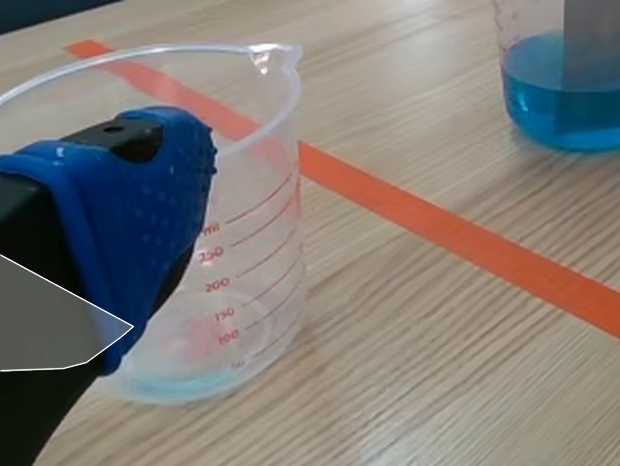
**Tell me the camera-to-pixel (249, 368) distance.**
26.7 centimeters.

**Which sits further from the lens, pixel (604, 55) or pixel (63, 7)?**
Pixel (63, 7).

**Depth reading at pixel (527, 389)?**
24.6 centimeters.

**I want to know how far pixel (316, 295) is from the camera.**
30.1 centimeters.

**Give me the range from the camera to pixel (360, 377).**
26.3 centimeters.

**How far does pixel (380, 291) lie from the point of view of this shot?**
29.7 centimeters.

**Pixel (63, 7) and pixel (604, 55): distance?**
48.5 centimeters.

